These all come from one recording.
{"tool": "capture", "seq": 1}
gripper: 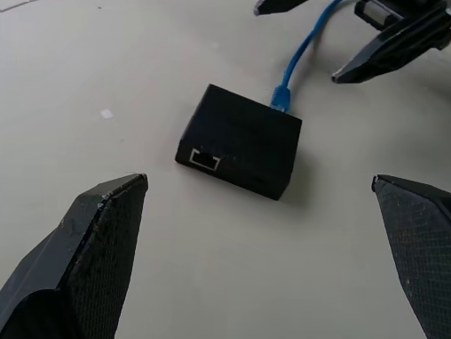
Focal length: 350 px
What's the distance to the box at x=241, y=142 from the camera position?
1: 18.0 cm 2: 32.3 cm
1: 18.0 cm

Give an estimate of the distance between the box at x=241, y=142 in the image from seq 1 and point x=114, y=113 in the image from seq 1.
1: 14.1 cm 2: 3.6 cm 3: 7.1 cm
3: 7.1 cm

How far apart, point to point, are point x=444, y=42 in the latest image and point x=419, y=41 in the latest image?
2.1 cm

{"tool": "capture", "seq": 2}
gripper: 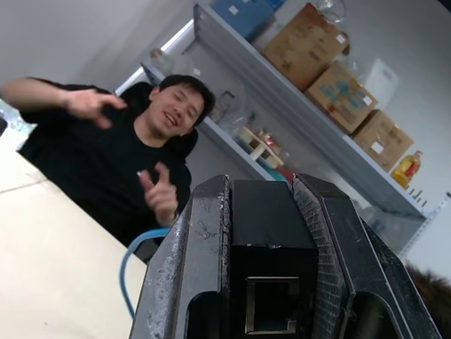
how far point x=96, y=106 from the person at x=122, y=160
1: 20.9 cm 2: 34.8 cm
1: 20.9 cm

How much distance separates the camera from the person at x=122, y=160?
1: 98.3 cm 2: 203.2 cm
1: 98.3 cm

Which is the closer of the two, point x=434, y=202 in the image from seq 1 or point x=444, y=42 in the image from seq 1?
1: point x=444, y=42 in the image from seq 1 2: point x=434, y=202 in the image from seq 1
2: point x=434, y=202 in the image from seq 1

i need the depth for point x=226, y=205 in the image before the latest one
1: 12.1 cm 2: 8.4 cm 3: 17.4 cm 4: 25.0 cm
3: 17.4 cm

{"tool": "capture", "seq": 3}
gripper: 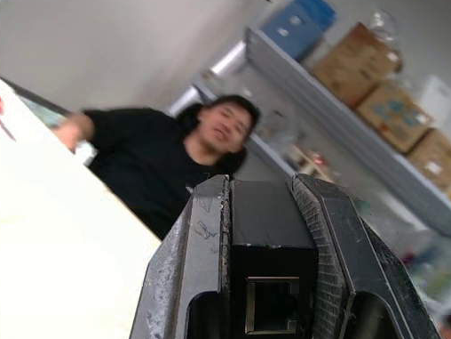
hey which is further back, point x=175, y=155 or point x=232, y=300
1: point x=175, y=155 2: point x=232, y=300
1: point x=175, y=155

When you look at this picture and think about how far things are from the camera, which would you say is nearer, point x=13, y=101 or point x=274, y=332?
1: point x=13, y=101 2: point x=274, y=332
2: point x=274, y=332

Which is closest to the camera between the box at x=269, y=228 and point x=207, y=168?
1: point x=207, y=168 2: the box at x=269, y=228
2: the box at x=269, y=228

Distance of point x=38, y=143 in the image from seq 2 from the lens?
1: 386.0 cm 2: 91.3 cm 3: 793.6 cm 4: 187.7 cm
2: 91.3 cm

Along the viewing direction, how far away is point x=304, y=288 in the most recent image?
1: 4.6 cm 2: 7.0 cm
2: 7.0 cm

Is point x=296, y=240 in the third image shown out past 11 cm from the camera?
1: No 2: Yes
1: No

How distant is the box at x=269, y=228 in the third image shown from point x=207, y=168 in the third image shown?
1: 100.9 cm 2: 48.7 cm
1: 100.9 cm

